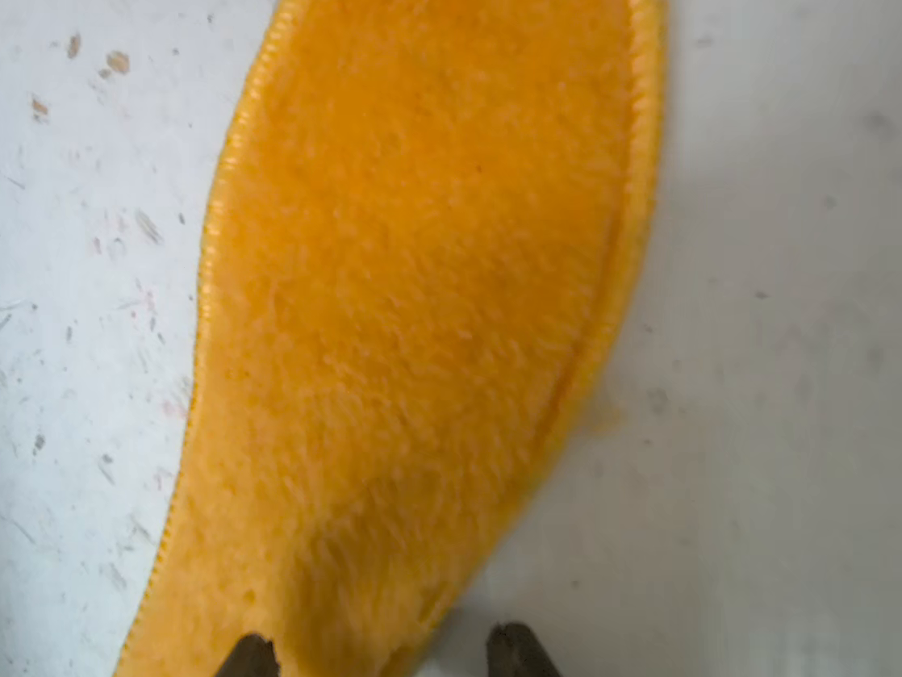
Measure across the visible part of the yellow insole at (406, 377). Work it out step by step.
Physical size ≈ 7.4 cm
Edge pixels: (199, 327), (573, 418)
Size in pixels = √((573 - 199)² + (418 - 327)²) = 385 px
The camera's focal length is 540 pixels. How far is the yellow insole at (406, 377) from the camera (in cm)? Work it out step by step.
Depth = focal length × physical size / size in pixels = 540 × 7.4 / 385 = 10.4 cm
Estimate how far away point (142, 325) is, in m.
0.124
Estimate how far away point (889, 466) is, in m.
0.079
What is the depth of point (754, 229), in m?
0.084
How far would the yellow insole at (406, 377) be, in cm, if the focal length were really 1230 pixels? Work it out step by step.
Depth = focal length × physical size / size in pixels = 1230 × 7.4 / 385 = 23.6 cm
